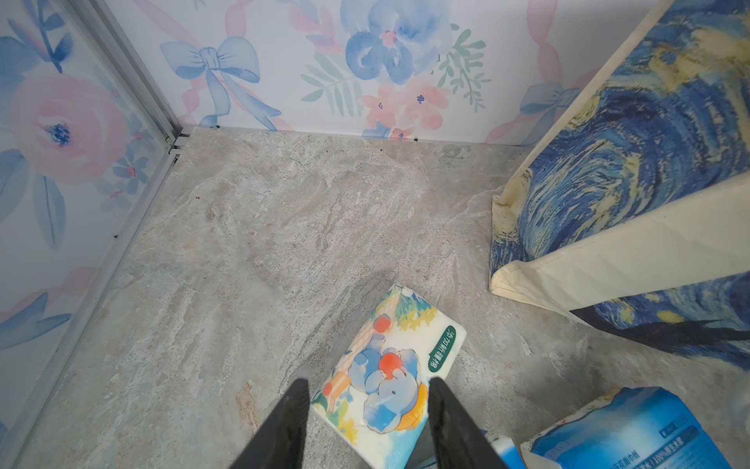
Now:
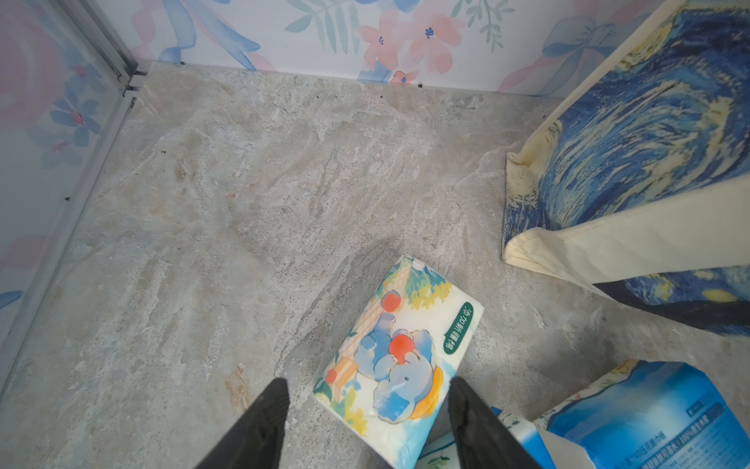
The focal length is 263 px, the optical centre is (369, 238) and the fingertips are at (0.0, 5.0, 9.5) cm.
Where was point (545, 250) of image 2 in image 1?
[526, 281]
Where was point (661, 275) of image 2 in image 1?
[621, 299]
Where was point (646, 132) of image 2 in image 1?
[588, 179]
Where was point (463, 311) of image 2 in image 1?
[447, 333]
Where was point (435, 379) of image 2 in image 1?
[420, 394]
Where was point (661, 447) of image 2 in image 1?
[635, 465]
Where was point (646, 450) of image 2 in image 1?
[619, 467]
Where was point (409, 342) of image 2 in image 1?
[397, 360]
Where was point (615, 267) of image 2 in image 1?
[583, 293]
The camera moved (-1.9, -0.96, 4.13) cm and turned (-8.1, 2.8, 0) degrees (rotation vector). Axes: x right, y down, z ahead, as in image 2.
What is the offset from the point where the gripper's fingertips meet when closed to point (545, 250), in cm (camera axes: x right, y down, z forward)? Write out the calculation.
Same point in image 1: (526, 281)
Lens distortion: small
With the camera's turn undone = (526, 281) rotated by (8.1, -2.8, 0) degrees = (507, 243)
Shift in x = 507 - 545 = -38 px
Pixels from centre = 507 - 369 = 138 px
Depth = (focal length × move right - pixels from centre × move ahead) / shift = (263 × (-1.9) - 138 × 4.13) / (-38) = (-499.7 - 569.94) / (-38) = -1069.64 / (-38) = 28.1 cm
Right of the camera = (x - centre x) × depth / focal length = (545 - 369) × 28.1 / 263 = 18.8 cm
Down from the camera = (y - centre y) × depth / focal length = (250 - 238) × 28.1 / 263 = 1.3 cm
From the fingertips = (right, down, depth) - fingertips = (18.8, 1.3, 28.1) - (0.0, 5.0, 9.5) = (18.8, -3.7, 18.6) cm
Between the fingers? no
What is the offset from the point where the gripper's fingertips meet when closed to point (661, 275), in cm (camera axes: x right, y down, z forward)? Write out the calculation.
Same point in image 1: (621, 299)
Lens distortion: small
With the camera's turn undone = (621, 299) rotated by (8.1, -2.8, 0) degrees = (592, 259)
Shift in x = 592 - 661 = -69 px
Pixels from centre = 592 - 369 = 223 px
Depth = (focal length × move right - pixels from centre × move ahead) / shift = (263 × (-1.9) - 223 × 4.13) / (-69) = (-499.7 - 920.99) / (-69) = -1420.69 / (-69) = 20.6 cm
Right of the camera ≈ 23.0 cm
Down from the camera ≈ 2.7 cm
From the fingertips = (right, down, depth) - fingertips = (23.0, 2.7, 20.6) - (0.0, 5.0, 9.5) = (23.0, -2.3, 11.1) cm
Between the fingers? no
